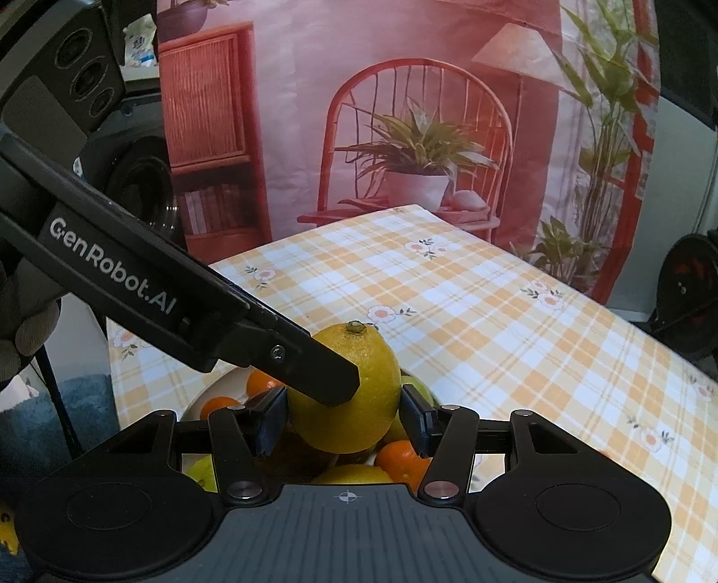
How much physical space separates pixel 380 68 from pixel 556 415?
62.7cm

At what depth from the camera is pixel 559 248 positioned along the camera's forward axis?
2.439 feet

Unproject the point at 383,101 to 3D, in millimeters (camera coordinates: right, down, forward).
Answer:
(76, -411, 551)

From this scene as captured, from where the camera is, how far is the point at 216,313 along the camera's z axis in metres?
0.070

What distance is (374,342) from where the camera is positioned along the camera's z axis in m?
0.131

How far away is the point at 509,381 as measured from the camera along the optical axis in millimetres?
278

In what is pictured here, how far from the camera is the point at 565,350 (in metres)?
0.306

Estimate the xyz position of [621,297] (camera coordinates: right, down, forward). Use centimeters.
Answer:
(122.3, -7.2, 110.5)

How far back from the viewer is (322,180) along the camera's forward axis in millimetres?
655

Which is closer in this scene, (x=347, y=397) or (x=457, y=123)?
(x=347, y=397)

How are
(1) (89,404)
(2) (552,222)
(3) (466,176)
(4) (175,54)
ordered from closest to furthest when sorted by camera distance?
(1) (89,404) < (4) (175,54) < (3) (466,176) < (2) (552,222)

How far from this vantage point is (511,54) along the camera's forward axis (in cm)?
46.6

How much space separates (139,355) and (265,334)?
29.6 cm

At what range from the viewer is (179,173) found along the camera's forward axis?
60.6 cm

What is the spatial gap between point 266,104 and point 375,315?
18.97 inches

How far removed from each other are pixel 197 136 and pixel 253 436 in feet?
2.201

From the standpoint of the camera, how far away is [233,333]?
76mm

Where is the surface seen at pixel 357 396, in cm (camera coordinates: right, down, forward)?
(0.5, 3.1, 12.3)

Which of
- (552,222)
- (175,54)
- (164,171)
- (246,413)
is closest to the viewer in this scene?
(246,413)

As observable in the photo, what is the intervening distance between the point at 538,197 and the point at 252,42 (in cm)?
71.1

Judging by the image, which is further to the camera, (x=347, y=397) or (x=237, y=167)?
(x=237, y=167)

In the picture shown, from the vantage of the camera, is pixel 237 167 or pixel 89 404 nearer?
pixel 89 404

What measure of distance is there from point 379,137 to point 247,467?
2.178 ft
